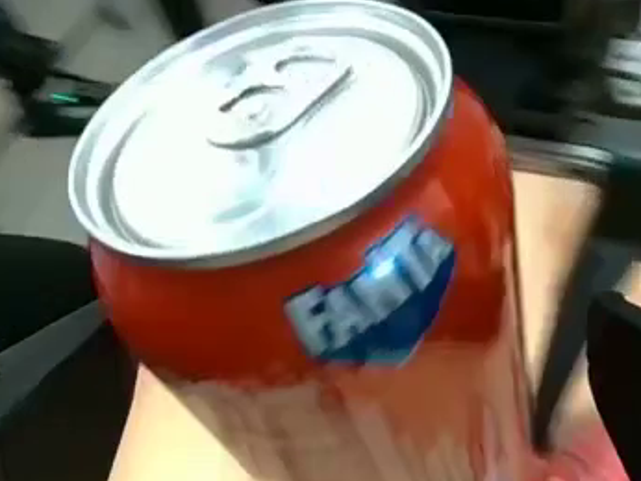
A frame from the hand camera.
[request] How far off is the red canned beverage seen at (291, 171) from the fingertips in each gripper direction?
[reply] Left: 13 mm, up: 33 mm, back: 18 mm.
